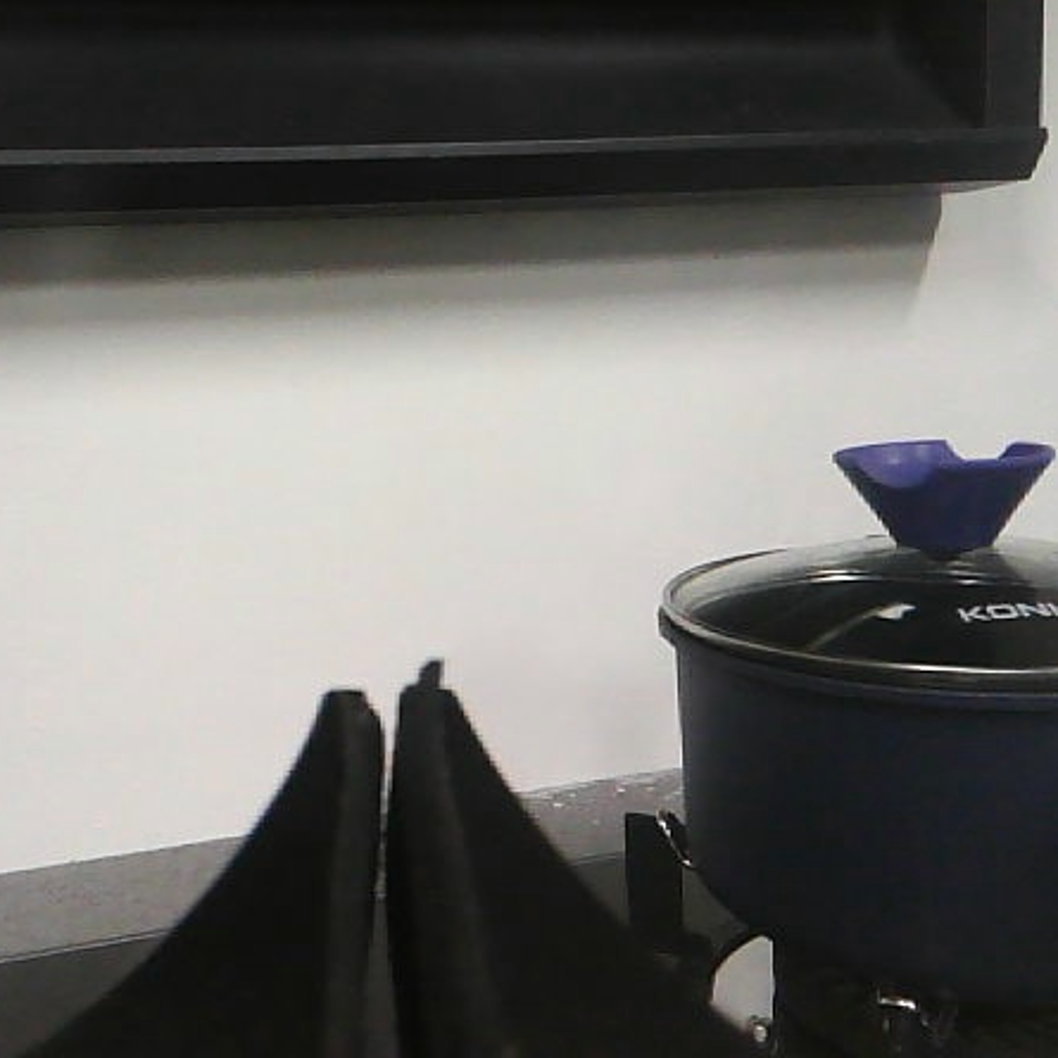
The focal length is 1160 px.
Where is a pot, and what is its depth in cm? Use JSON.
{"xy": [914, 707], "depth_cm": 28.9}
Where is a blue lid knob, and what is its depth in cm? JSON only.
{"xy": [945, 505], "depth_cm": 34.0}
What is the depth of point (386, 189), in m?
0.520
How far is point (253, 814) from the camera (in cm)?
58.7
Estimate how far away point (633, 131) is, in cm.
55.7
